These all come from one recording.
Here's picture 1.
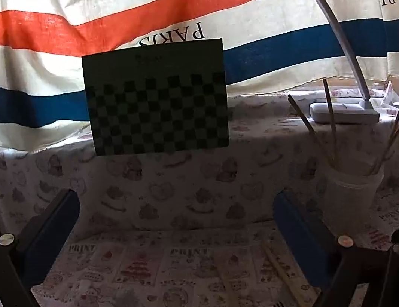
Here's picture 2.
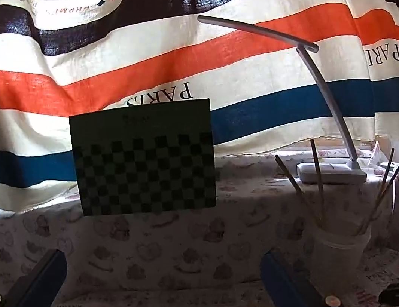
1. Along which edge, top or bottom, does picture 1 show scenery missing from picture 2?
bottom
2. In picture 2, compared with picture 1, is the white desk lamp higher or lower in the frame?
lower
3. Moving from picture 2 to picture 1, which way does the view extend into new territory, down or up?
down
